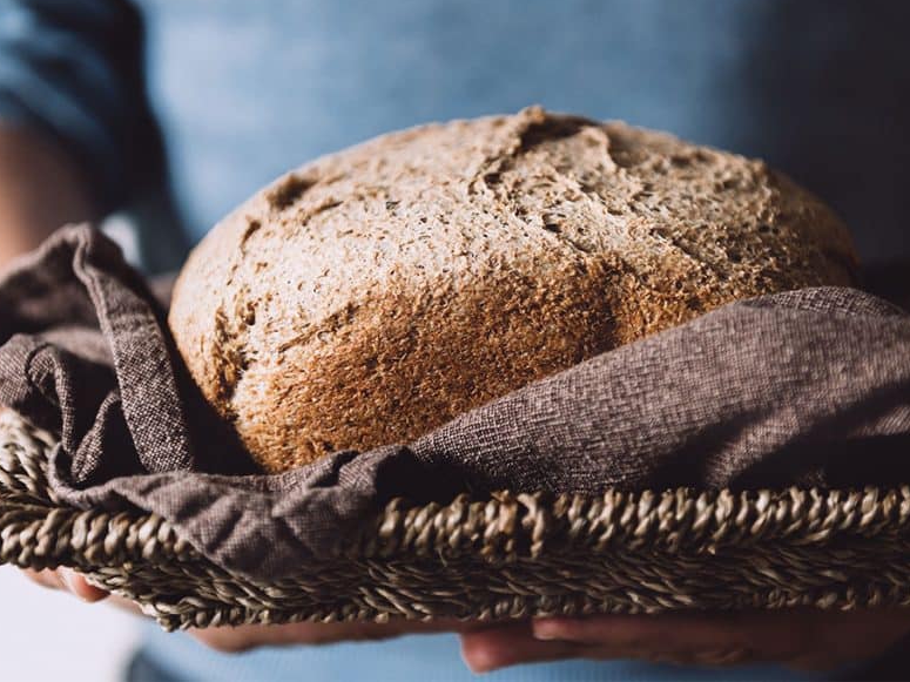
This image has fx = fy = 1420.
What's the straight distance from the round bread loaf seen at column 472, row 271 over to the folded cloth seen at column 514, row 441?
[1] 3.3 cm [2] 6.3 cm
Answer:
[2]
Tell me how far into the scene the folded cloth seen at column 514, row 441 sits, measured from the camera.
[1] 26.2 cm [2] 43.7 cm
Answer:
[2]
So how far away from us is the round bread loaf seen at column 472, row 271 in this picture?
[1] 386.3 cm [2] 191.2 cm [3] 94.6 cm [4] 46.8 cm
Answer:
[4]
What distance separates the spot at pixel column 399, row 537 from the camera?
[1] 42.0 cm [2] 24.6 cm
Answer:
[1]
